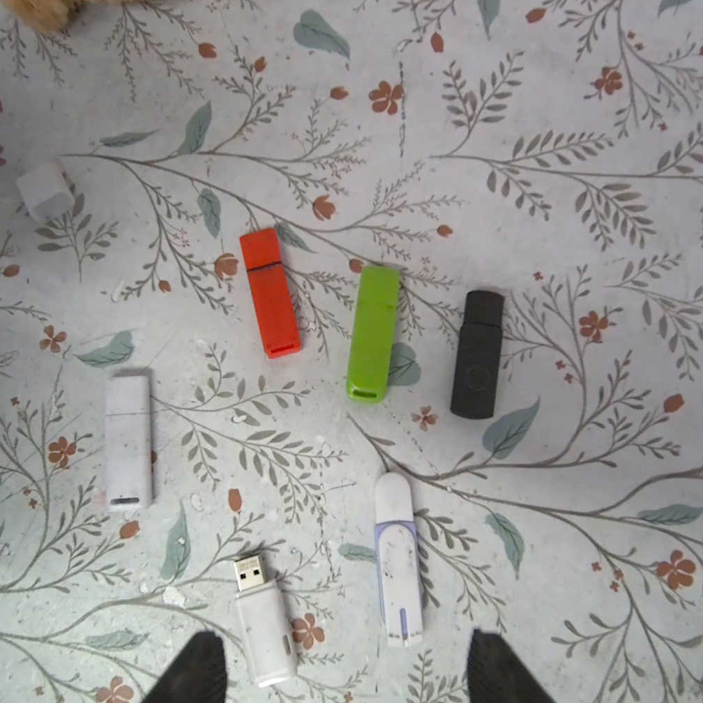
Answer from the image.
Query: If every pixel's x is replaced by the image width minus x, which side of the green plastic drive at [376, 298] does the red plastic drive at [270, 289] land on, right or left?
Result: right
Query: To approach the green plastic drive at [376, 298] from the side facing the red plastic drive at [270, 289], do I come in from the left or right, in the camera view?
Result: left
